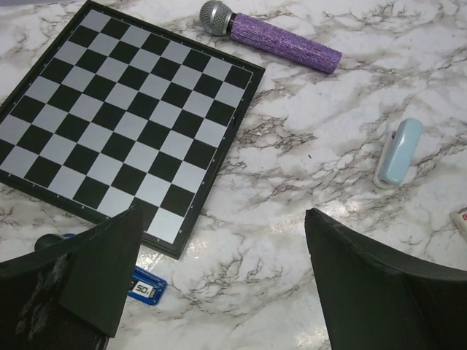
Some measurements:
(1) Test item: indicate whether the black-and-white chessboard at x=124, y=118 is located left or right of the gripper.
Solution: Left
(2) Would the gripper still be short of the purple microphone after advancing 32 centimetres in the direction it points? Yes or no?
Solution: Yes
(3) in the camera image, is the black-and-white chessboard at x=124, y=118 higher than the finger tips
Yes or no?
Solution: Yes
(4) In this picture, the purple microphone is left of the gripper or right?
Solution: Left
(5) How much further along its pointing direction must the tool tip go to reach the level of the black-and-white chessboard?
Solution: About 24.5 centimetres
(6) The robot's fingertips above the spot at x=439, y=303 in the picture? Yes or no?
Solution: Yes
